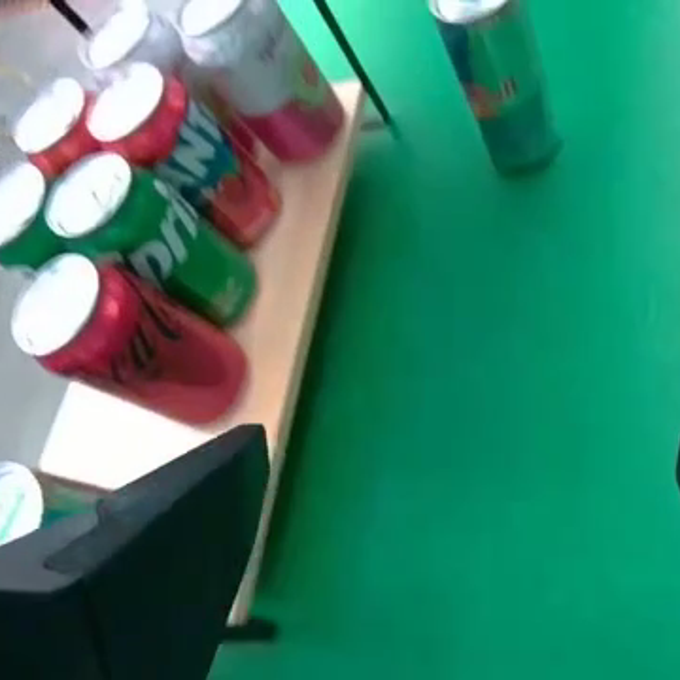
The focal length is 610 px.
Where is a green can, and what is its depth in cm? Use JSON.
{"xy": [121, 216], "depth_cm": 32.5}
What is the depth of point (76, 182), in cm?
33.8
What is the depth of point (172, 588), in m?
0.074
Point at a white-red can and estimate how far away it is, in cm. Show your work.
Position in the image: (248, 53)
Edges: (224, 97), (303, 45)
Span in pixels = √((303 − 224)² + (97 − 45)²) = 95 px
Actual span ≈ 6.1 cm
Distance from the camera = focal length × actual span ÷ span in pixels = 610 × 6.1 ÷ 95 = 39.2 cm
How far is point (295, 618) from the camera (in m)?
0.368
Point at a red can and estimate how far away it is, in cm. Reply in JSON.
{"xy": [101, 327], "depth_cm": 29.8}
